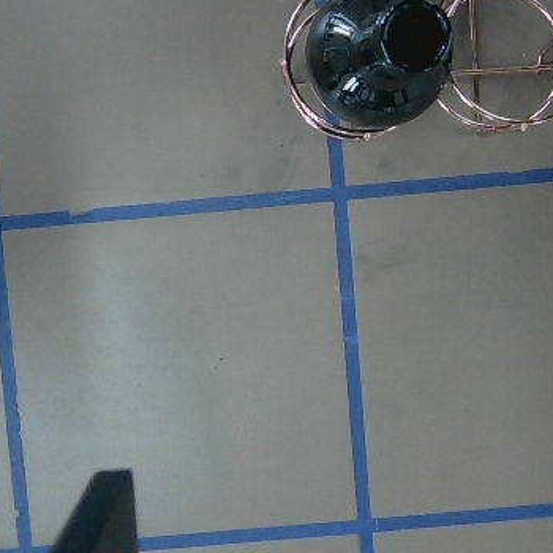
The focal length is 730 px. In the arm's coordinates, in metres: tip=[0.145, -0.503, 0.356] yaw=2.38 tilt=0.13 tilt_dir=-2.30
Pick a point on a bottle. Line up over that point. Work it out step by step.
Bottle: at (378, 38)
Where the gripper would land: (320, 301)
Offset right in the picture ≈ 0.018 m
Offset up in the picture ≈ 0.121 m
Picture right, in the arm's axes = (cos(yaw), sin(yaw)) = (cos(2.38), sin(2.38)) = (-0.724, 0.690)
Picture up, in the arm's axes = (-sin(yaw), cos(yaw)) = (-0.690, -0.724)
Move = offset right × picture right + offset up × picture up = 0.018 × (-0.724, 0.690) + 0.121 × (-0.690, -0.724) = (-0.097, -0.075) m
New position = tip + move = (0.145, -0.503) + (-0.097, -0.075) = (0.048, -0.578) m
Length of the move = √((-0.097)² + (-0.075)²) = 0.123 m
Lined up already (within 0.02 m)? 0.123 ≥ 0.02, so no
